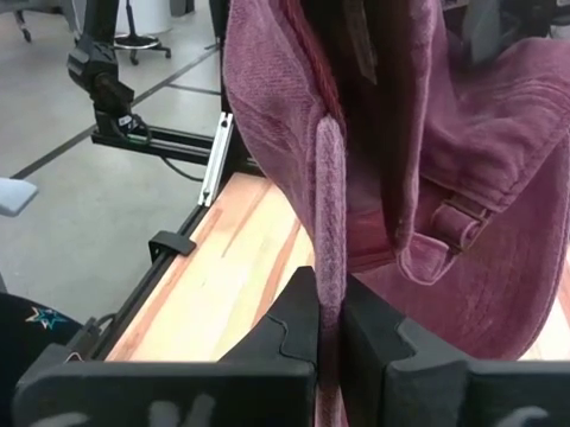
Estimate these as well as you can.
**How distant is the surface at column 56, row 30 from the surface at column 195, row 68?**
1.8 m.

**Tell me the distance from the viewpoint to the surface at column 56, row 30.**
4.0 m.

**Along the viewing direction, how far away is the surface at column 195, row 68?**
3.4 m.

**From the camera, how far is the surface at column 225, row 161?**
0.6 m.

**distance from camera to the surface at column 175, row 59?**
3.5 m.

**I want to know how far the surface at column 164, row 33 is from the camera.**
4.1 m.

